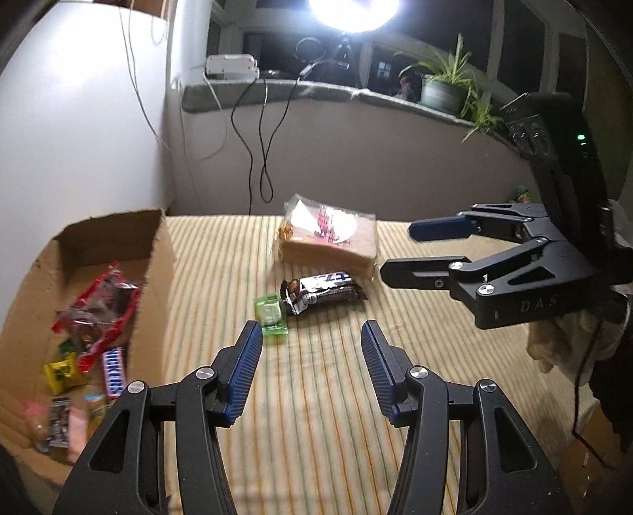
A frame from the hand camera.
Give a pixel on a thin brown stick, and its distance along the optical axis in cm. I don't see any thin brown stick in this image.
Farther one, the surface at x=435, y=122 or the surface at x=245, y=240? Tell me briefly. Probably the surface at x=435, y=122.
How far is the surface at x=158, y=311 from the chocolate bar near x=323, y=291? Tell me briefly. 14.7 cm or so.
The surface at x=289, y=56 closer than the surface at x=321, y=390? no
